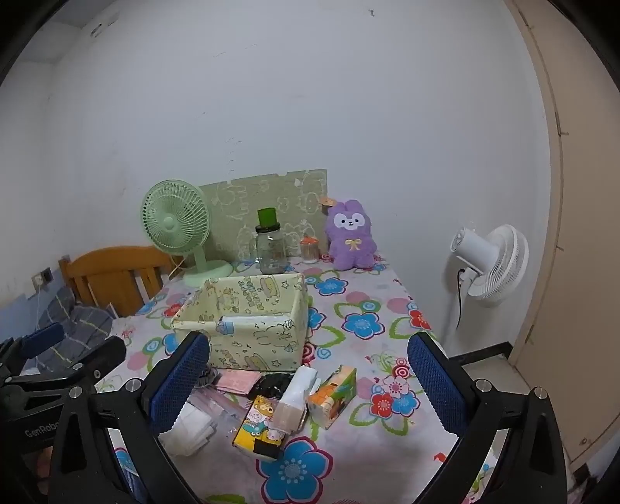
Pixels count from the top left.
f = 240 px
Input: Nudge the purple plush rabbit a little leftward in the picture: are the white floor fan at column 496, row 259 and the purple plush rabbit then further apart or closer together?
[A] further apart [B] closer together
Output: A
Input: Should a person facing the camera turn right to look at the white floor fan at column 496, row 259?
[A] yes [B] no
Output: B
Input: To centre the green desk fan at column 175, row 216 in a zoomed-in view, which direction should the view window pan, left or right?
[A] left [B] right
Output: A
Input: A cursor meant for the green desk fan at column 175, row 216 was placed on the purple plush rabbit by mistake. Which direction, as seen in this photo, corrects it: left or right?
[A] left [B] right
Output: A
